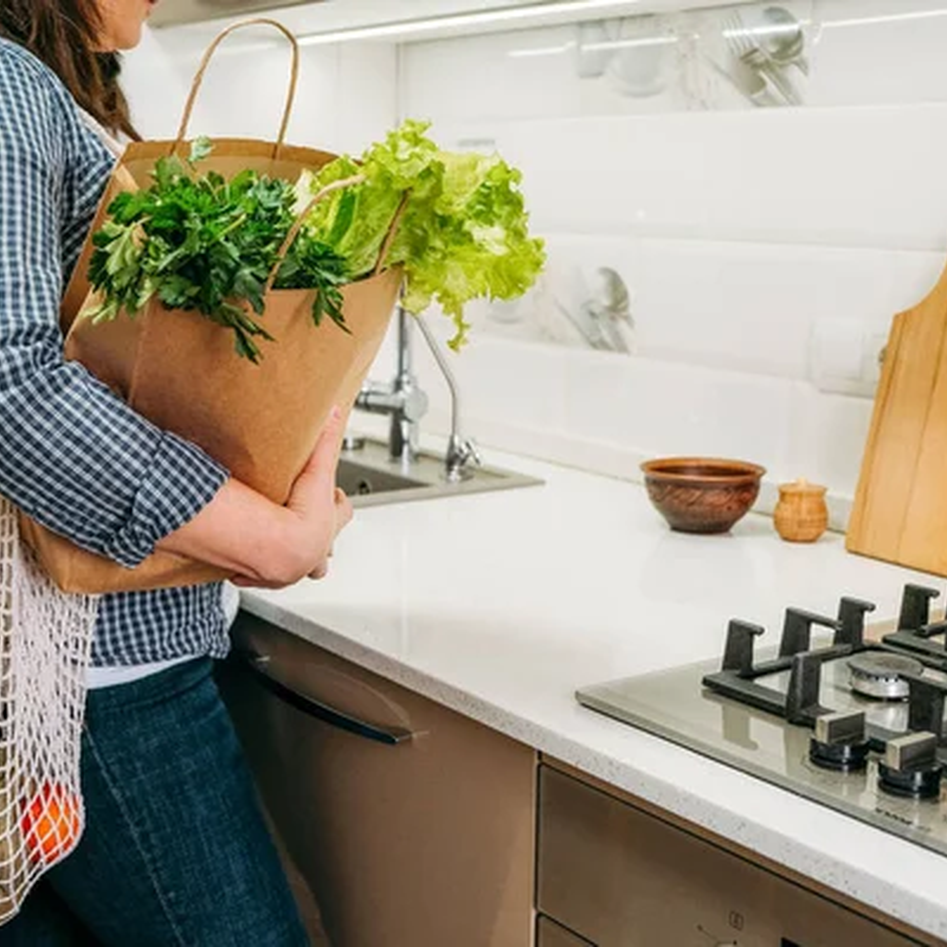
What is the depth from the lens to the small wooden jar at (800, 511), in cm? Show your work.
Opposite edges: (801, 480), (801, 543)
Real size parallel to the image plane ≈ 7.4 cm
Size in pixels = 543 - 480 = 63 px
Focal length ≈ 1580 px
Distance = focal length · real size / size in pixels = 1580 · 7.4 / 63 = 185.6 cm
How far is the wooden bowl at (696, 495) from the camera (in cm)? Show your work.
Opposite edges: (640, 468), (764, 475)
Real size parallel to the image plane ≈ 14.6 cm
Size in pixels = √((764 - 640)² + (475 - 468)²) = 124 px
Distance = focal length · real size / size in pixels = 1580 · 14.6 / 124 = 186.0 cm
